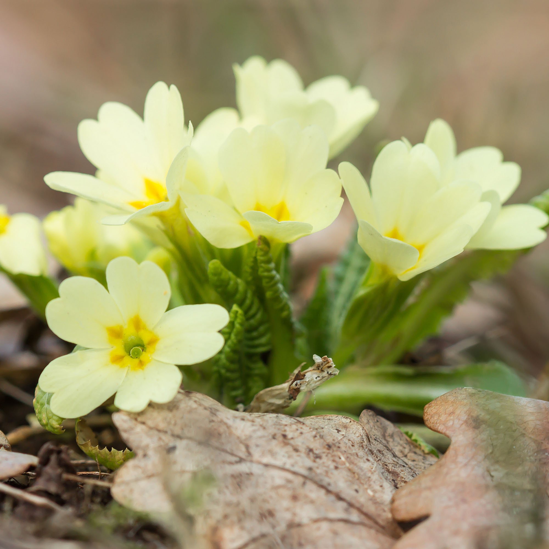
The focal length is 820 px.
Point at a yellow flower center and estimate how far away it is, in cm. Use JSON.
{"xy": [131, 344], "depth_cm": 13.4}
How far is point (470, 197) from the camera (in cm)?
14.3
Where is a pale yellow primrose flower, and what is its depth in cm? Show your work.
Pixel: (125, 339)
Endpoints: (38, 379), (218, 305)
Apparent size = √((218 - 38)² + (379 - 305)²) = 195 px
Actual size ≈ 3.1 cm
Depth = focal length × actual size / apparent size = 820 × 3.1 / 195 = 13.0 cm
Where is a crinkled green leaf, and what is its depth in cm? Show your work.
Pixel: (279, 319)
Endpoints: (263, 237), (286, 378)
Apparent size = √((286 - 263)² + (378 - 237)²) = 143 px
Actual size ≈ 2.8 cm
Depth = focal length × actual size / apparent size = 820 × 2.8 / 143 = 16.1 cm
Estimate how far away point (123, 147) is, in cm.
15.4
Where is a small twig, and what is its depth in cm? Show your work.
Pixel: (293, 386)
Endpoints: (245, 410), (333, 363)
Apparent size = √((333 - 245)² + (410 - 363)²) = 100 px
Actual size ≈ 1.7 cm
Depth = focal length × actual size / apparent size = 820 × 1.7 / 100 = 13.9 cm
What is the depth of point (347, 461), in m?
0.131
